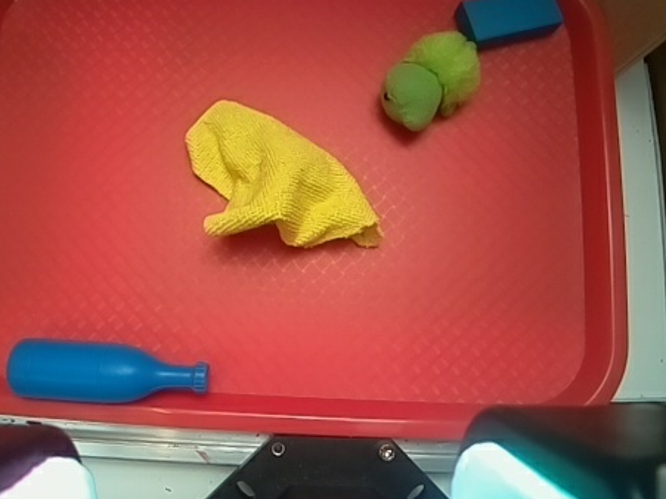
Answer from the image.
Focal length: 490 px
The spot at <11, 322> is how far from the camera? Tell me briefly.
The spot at <11, 322> is at a depth of 25.7 cm.
The spot at <582, 198> is how far from the camera? Tell me briefly.
The spot at <582, 198> is at a depth of 31.6 cm.
The spot at <523, 375> is how far from the camera? Tell me briefly.
The spot at <523, 375> is at a depth of 29.3 cm.
